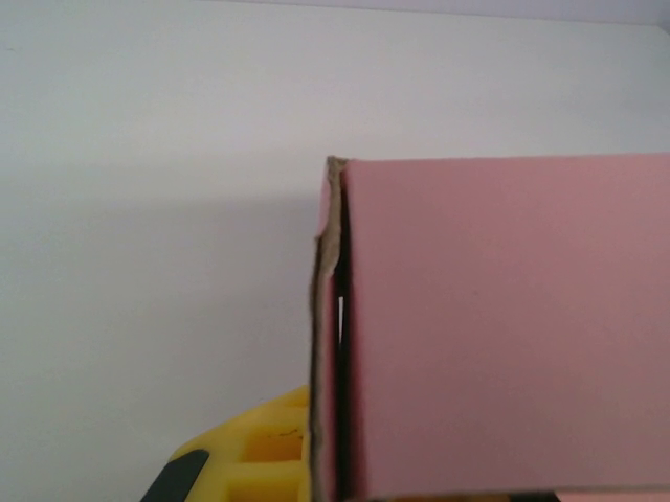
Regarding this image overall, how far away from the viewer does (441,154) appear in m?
0.330

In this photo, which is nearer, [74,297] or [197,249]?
[74,297]

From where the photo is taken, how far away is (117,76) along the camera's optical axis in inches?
11.89

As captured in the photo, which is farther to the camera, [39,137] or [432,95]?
[432,95]

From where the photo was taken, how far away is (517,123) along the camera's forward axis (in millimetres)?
380

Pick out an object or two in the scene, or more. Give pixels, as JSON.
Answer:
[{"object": "wide pink panel", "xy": [504, 323]}]

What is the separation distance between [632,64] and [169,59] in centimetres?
55.1

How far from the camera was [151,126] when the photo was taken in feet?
0.922

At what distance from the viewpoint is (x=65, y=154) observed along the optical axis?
253mm

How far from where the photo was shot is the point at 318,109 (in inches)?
13.00

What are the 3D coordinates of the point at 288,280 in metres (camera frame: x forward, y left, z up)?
(0.236, 0.025, -0.017)

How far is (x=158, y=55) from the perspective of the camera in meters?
0.326

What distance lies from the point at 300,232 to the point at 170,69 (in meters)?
0.180

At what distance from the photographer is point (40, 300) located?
0.199 metres

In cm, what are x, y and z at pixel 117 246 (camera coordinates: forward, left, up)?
(22.5, 11.8, 0.3)

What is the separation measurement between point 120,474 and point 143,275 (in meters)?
0.095

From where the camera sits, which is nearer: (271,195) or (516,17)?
(271,195)

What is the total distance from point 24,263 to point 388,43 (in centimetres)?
36.9
